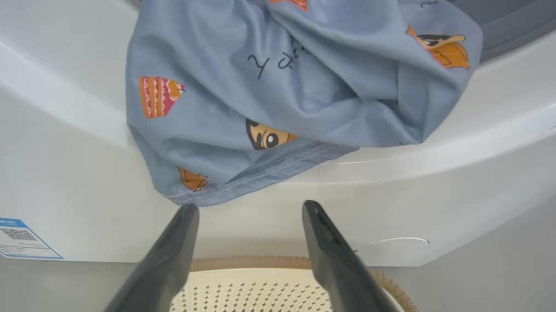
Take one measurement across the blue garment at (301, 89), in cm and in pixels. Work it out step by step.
Physical size ~ 15.6 cm
Opposite edges: (126, 89), (463, 89)
Apparent size = 463 - 126 = 337 px
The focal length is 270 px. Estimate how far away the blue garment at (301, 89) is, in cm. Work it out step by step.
Depth = focal length * physical size / apparent size = 270 * 15.6 / 337 = 12.5 cm
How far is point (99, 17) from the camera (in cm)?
12.0
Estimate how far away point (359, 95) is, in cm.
13.5
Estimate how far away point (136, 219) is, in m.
0.236
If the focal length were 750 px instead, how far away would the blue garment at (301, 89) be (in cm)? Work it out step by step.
Depth = focal length * physical size / apparent size = 750 * 15.6 / 337 = 34.7 cm
